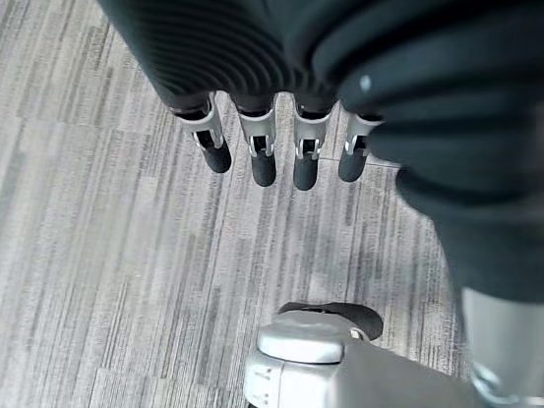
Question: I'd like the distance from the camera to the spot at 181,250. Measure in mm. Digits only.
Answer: 579

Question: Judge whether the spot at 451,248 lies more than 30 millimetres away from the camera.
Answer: Yes.

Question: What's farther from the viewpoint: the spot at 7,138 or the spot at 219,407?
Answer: spot at 7,138

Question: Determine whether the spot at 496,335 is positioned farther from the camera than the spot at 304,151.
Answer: No.

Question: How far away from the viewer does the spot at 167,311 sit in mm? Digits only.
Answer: 557

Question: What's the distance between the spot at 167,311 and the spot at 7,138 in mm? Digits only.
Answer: 487

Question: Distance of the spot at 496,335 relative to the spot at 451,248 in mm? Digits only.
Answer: 37

